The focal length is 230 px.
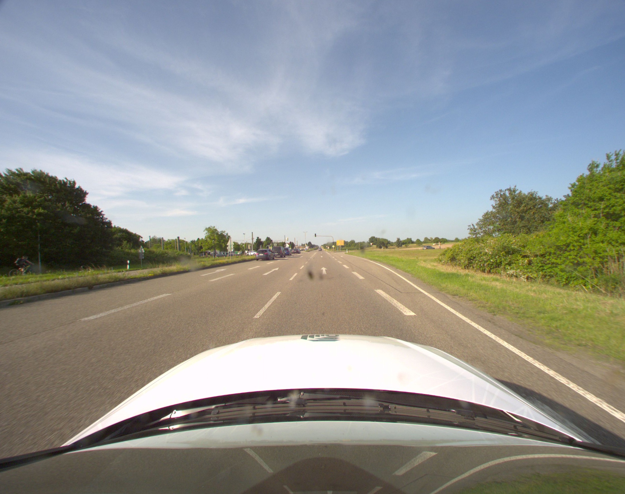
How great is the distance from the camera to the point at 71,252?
25.3 meters

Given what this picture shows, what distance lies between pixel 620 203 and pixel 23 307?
17.9 metres

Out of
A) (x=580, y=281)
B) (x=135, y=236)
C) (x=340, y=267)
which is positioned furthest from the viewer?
(x=135, y=236)

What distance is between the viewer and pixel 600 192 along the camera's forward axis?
7.70 meters

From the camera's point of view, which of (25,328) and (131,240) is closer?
(25,328)

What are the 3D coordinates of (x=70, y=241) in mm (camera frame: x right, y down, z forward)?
(-25081, -399, 23753)

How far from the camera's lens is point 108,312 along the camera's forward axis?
18.5 ft

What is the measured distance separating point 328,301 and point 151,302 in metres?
5.05

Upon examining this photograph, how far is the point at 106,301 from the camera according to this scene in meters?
6.99

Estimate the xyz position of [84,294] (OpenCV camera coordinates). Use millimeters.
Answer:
(-8145, 1692, 8217)

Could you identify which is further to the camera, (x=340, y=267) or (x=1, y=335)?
(x=340, y=267)

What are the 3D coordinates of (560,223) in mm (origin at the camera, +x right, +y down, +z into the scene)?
(9115, -822, 8743)

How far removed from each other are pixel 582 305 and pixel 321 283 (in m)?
7.28

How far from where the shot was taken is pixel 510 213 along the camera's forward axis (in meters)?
20.3

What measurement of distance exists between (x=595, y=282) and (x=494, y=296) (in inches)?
157

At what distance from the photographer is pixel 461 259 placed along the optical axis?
1443 cm

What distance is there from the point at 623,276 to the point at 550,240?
217 cm

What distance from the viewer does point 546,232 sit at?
8733mm

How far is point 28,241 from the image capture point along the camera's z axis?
857 inches

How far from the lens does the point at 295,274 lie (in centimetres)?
1353

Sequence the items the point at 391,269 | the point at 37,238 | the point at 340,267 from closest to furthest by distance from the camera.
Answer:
the point at 391,269
the point at 340,267
the point at 37,238

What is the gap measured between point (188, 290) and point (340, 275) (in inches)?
286

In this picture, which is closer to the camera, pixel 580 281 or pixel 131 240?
pixel 580 281
